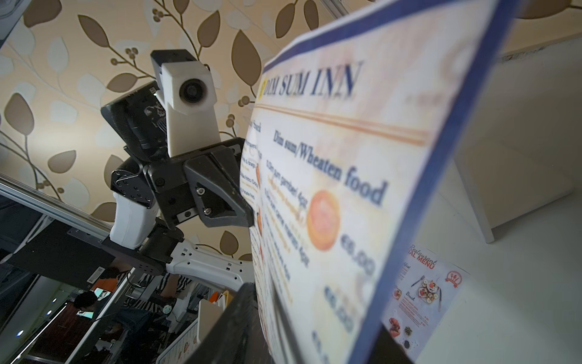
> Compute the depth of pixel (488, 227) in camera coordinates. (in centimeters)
About 28.4 cm.
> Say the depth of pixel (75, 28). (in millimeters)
Estimated at 552 mm.
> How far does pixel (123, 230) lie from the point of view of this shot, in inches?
16.1 in, roughly.
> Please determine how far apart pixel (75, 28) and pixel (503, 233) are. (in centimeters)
Roughly 104.3 cm in a straight line.
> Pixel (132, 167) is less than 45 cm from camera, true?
Yes.
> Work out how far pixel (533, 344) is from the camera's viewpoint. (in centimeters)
It's roughly 22.7 cm from the lens.
